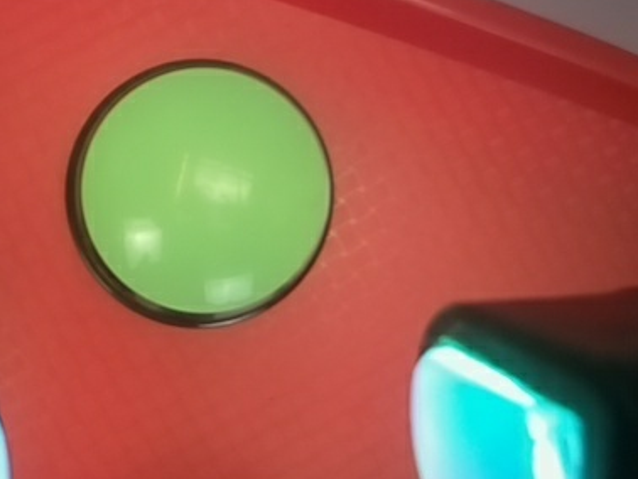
The depth of the spot at pixel (621, 182) is 22.6 cm.
By my estimate, the spot at pixel (520, 279) is 21.8 cm from the camera.
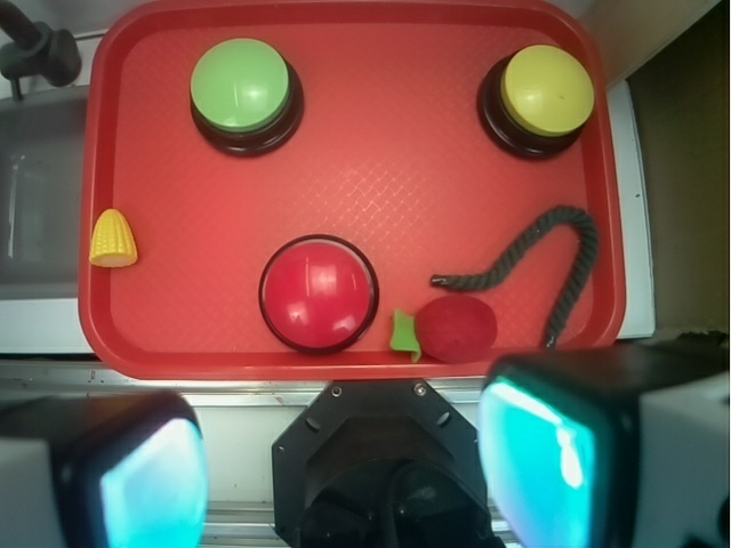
The depth of the spot at pixel (109, 171) is 28.4 cm.
By my estimate, the spot at pixel (666, 309) is 28.6 cm from the camera.
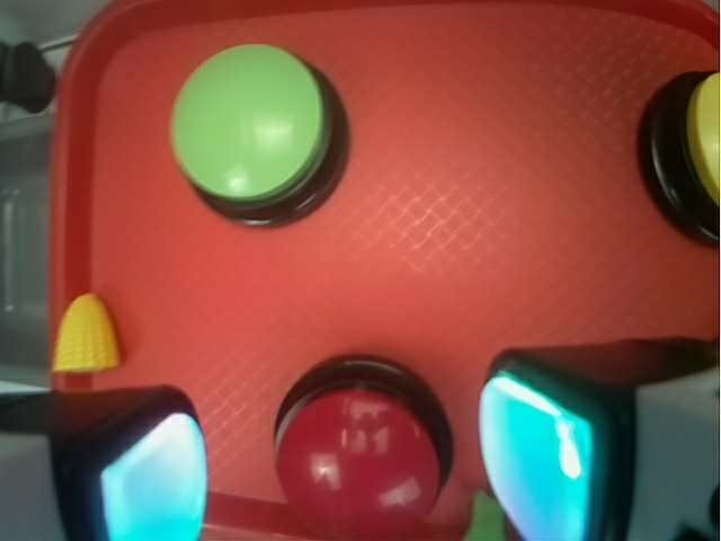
The depth of the spot at pixel (254, 170) is 15.8 cm.
By my estimate, the spot at pixel (162, 223) is 20.3 cm from the camera.
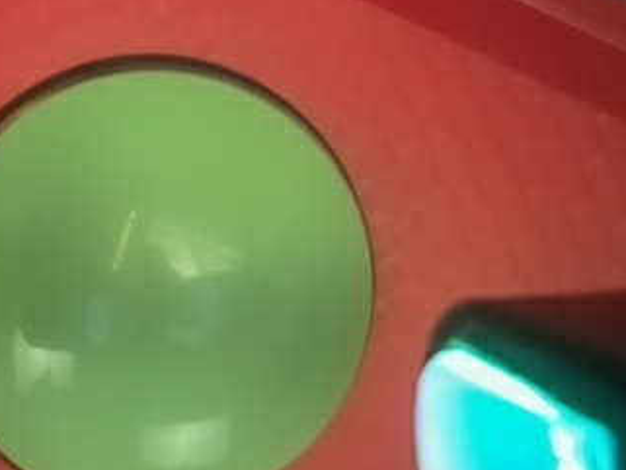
The depth of the spot at pixel (420, 207) is 14.8 cm.
By my estimate, the spot at pixel (523, 192) is 15.4 cm from the camera.
